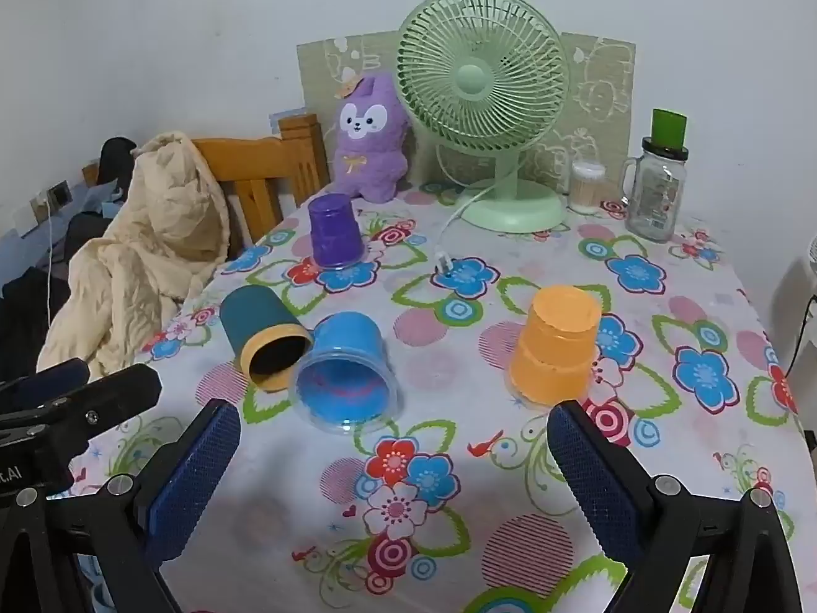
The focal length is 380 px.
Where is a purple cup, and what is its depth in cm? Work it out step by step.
Position in the image: (333, 230)
Edge pixels: (322, 195), (343, 267)
Apparent span = √((343 - 322)² + (267 - 195)²) = 75 px
Real span ≈ 9.2 cm
Distance = focal length × real span / apparent span = 380 × 9.2 / 75 = 46.6 cm
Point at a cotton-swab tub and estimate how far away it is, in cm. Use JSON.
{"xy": [585, 184], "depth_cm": 51.0}
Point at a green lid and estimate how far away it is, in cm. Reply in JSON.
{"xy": [669, 128], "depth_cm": 37.1}
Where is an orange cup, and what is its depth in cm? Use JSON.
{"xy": [557, 351], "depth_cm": 24.3}
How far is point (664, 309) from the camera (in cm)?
34.2
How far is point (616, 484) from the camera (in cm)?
6.8
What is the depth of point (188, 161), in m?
0.722
